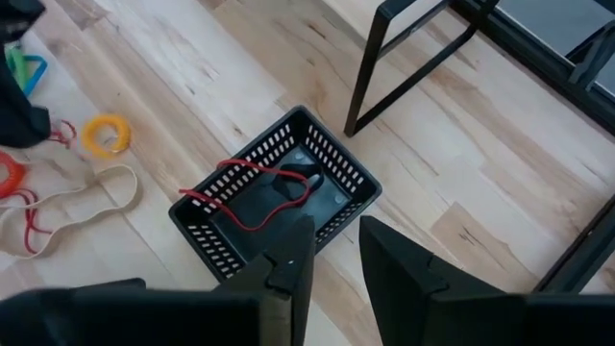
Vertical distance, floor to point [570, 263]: 1.5 cm
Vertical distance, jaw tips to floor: 21.0 cm
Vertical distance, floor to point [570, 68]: 1.6 cm
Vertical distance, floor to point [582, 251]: 1.6 cm
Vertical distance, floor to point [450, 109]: 0.0 cm
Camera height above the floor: 32.1 cm
